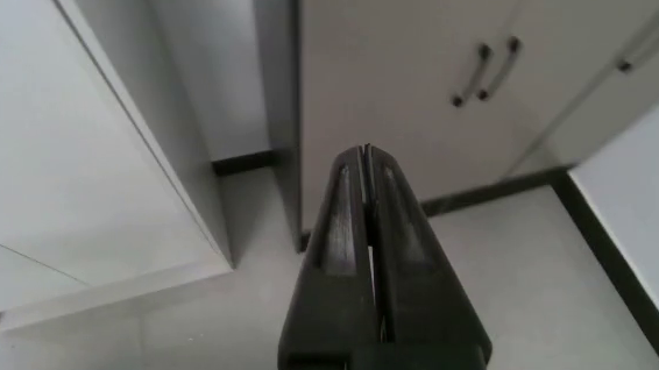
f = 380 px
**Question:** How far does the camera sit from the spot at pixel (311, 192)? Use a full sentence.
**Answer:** The distance between the camera and the spot at pixel (311, 192) comes out to 30.3 in.

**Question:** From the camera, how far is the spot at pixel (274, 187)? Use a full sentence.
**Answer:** The scene depth at the spot at pixel (274, 187) is 47.2 in.

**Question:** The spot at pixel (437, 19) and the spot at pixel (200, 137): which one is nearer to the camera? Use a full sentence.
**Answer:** Between the spot at pixel (437, 19) and the spot at pixel (200, 137), the one more in the foreground is the spot at pixel (437, 19).

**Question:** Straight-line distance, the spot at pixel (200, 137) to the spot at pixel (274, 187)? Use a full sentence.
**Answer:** The actual distance between the spot at pixel (200, 137) and the spot at pixel (274, 187) is close to 11.3 in.

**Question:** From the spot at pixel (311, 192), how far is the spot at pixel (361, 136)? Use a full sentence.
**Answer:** The distance of the spot at pixel (311, 192) from the spot at pixel (361, 136) is about 7.0 in.

